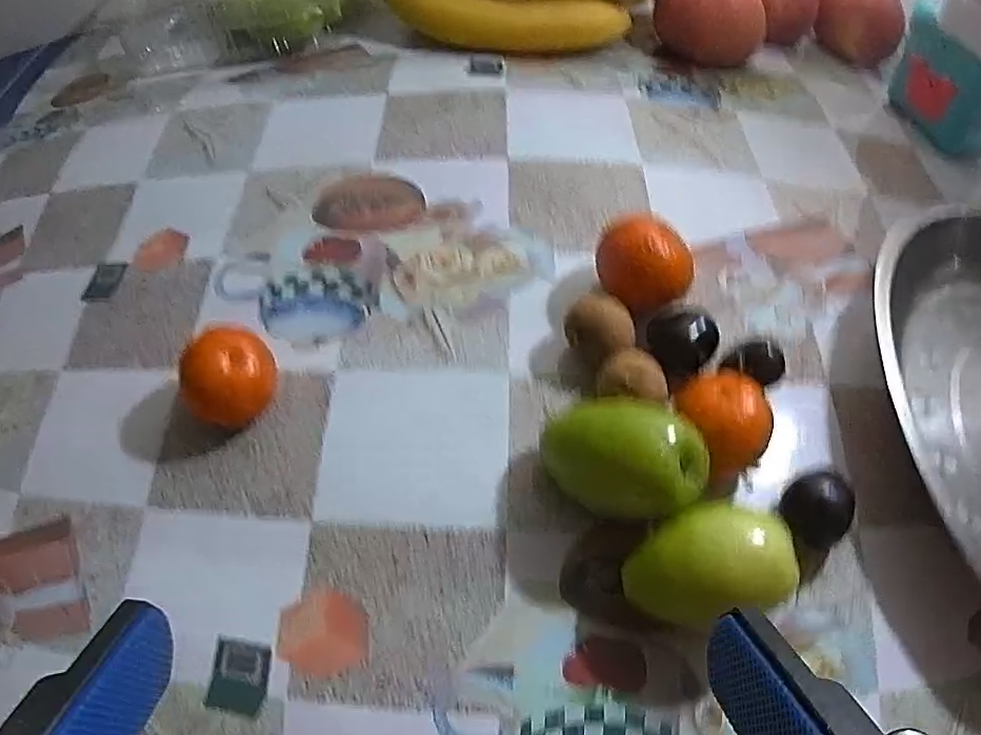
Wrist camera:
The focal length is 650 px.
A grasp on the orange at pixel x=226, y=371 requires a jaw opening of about 37mm.
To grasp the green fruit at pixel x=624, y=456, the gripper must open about 37mm.
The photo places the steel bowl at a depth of 230mm.
